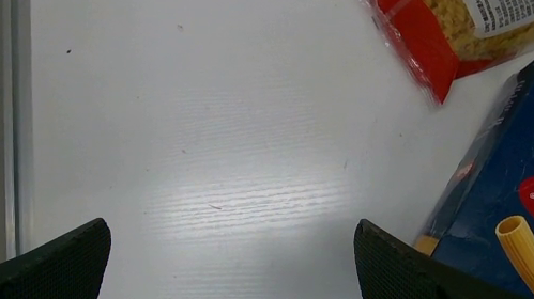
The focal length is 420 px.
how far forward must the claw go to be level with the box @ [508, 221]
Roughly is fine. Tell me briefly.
62 millimeters along the approach axis.

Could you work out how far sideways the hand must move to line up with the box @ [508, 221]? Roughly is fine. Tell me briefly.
Estimate: 168 millimeters to the right.

